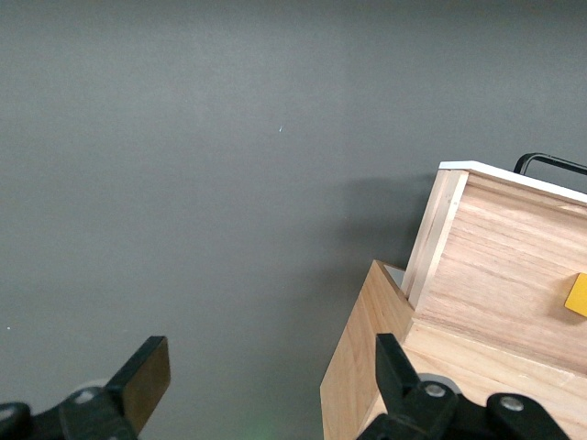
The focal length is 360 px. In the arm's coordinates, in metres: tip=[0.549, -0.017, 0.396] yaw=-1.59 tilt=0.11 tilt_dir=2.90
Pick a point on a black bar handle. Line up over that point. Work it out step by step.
Black bar handle: pixel (548, 159)
Where the gripper would land: (296, 212)
Offset right in the image ~ 0.294 m
Offset up in the image ~ 0.080 m
Image right, in the arm's axes = (cos(yaw), sin(yaw)) = (cos(-1.59), sin(-1.59)) = (-0.019, -1.000)
Image up, in the arm's axes = (-sin(yaw), cos(yaw)) = (1.000, -0.019)
Move = offset right * image right + offset up * image up = 0.294 * (-0.019, -1.000) + 0.080 * (1.000, -0.019) = (0.074, -0.296) m
Target = tip + move = (0.549, -0.017) + (0.074, -0.296) = (0.623, -0.313) m
Distance to move = sqrt(0.074**2 + (-0.296)**2) = 0.305 m
Already lined up (within 0.02 m)? 0.305 >= 0.02, so no
